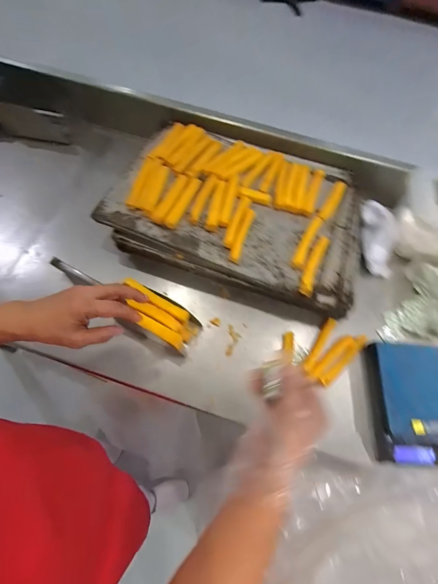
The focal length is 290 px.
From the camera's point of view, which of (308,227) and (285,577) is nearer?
(285,577)

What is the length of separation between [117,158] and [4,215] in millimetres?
303

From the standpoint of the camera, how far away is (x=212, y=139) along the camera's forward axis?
659 mm

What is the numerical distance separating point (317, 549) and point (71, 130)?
100.4 centimetres

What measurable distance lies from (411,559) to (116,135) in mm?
1002

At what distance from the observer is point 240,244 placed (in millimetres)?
564

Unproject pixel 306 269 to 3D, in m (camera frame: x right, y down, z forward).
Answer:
(0.162, -0.041, 0.533)

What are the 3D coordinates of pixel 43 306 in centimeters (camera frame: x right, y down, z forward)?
(-22.5, 1.8, 36.9)

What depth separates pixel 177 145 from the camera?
0.634 metres

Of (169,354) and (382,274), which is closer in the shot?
(169,354)

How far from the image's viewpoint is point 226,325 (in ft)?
1.854

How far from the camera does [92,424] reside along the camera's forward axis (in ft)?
3.420

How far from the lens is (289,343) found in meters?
0.539

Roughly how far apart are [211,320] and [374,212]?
42.0 centimetres

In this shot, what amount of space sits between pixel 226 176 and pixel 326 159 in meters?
0.253

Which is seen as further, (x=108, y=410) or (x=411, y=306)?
(x=108, y=410)

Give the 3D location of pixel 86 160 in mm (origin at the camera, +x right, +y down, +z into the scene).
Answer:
(-345, -341, 748)

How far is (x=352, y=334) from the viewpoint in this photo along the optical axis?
1.835ft

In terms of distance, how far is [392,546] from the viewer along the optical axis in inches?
13.20

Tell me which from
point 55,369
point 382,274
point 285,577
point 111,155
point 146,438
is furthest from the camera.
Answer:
point 55,369

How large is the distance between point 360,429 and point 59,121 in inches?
39.22

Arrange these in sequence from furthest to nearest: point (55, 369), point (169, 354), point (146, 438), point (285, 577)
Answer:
point (55, 369)
point (146, 438)
point (169, 354)
point (285, 577)

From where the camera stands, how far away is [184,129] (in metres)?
0.664
